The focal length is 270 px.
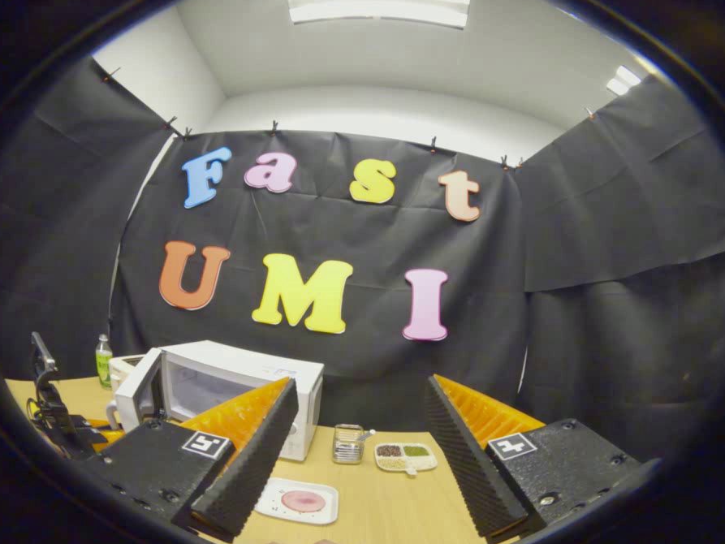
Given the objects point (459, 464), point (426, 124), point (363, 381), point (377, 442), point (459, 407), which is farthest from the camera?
point (426, 124)

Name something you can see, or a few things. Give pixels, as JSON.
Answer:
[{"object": "microwave", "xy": [239, 390]}]

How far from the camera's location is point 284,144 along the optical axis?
1088mm

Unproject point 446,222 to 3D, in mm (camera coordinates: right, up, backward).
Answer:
(364, 241, -1065)

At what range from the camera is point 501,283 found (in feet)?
3.355

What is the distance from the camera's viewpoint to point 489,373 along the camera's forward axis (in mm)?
929

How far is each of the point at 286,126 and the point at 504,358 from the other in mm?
1623

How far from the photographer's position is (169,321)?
2.686 ft

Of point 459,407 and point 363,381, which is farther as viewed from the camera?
point 363,381

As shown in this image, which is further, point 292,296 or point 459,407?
point 292,296

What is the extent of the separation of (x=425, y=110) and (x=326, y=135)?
3.398ft

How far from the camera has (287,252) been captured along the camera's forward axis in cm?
99.9

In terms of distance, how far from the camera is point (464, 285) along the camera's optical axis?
101.3cm

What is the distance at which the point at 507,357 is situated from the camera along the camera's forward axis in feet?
3.091

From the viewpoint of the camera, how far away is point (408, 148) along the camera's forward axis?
113.1 cm

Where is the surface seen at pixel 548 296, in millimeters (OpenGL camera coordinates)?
(762, -109, -867)

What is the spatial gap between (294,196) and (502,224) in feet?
3.161

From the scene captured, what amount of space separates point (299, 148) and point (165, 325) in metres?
1.070
